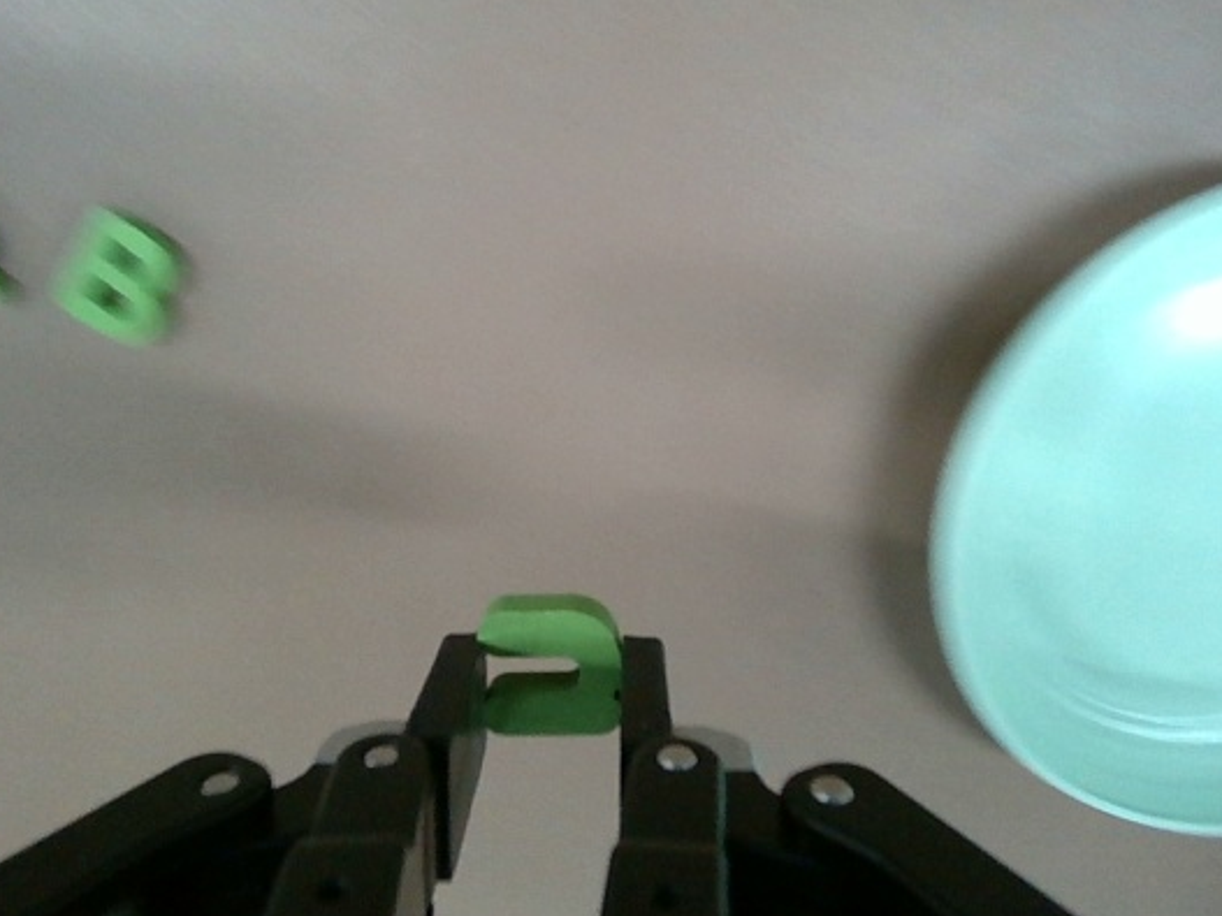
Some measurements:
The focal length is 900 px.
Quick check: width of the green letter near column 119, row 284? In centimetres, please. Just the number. 2.8
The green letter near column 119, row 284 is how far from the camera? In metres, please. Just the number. 0.233
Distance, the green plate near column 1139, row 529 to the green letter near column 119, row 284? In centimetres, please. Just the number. 29.4
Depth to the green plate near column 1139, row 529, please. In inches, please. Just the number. 10.4
